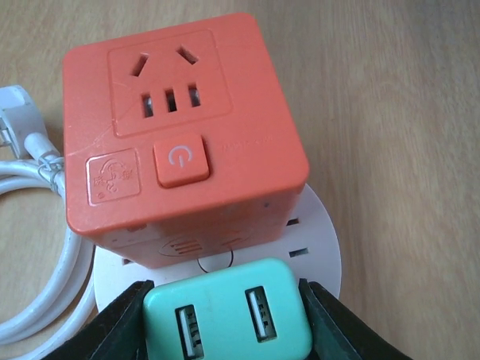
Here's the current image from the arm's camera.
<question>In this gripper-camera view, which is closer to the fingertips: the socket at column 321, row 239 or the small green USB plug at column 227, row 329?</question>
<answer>the small green USB plug</answer>
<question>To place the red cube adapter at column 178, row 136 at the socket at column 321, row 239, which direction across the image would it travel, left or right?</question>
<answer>right</answer>
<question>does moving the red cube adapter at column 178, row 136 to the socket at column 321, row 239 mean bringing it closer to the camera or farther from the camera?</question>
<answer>farther</answer>
